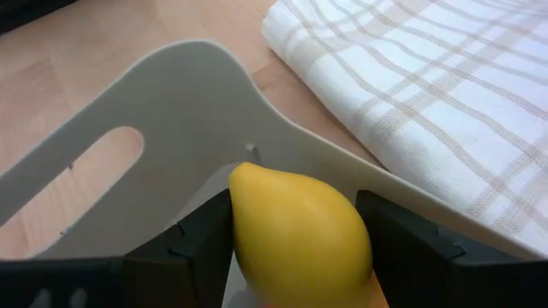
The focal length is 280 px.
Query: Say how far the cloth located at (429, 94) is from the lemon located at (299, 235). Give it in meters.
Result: Roughly 0.110 m
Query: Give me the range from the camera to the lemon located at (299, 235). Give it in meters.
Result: Roughly 0.077 m
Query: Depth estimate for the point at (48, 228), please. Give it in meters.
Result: Roughly 0.149 m
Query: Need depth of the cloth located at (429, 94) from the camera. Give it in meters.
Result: Roughly 0.140 m
